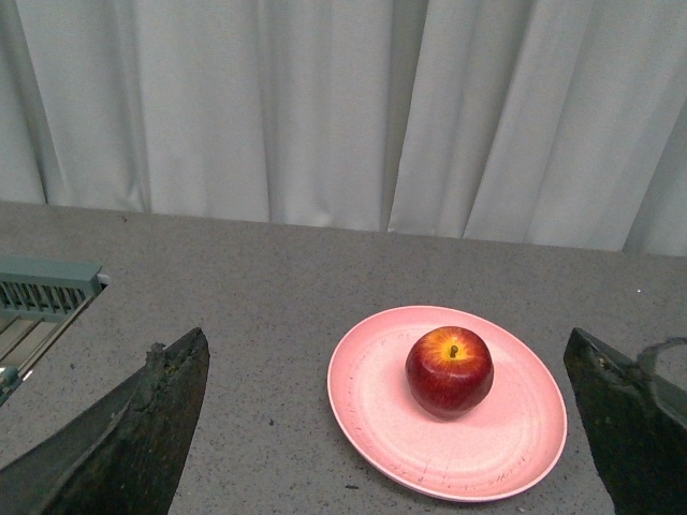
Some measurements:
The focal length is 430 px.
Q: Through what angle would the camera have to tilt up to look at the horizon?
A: 32°
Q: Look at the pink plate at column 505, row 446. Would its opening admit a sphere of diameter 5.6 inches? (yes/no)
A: yes
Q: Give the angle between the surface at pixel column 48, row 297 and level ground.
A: 90°
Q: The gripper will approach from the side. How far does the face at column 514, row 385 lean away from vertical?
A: 73°
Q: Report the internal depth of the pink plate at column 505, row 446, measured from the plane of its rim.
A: 0.9 inches
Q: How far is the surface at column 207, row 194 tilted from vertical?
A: 1°
